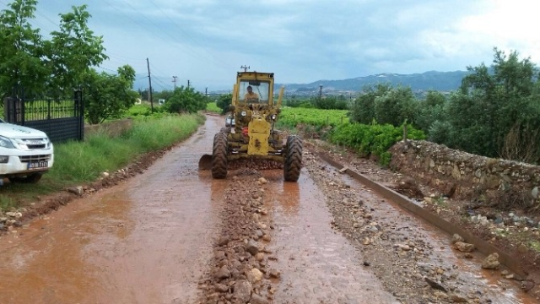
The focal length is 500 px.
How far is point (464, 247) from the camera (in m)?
7.453
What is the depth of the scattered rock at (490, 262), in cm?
668.8
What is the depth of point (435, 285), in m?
5.789
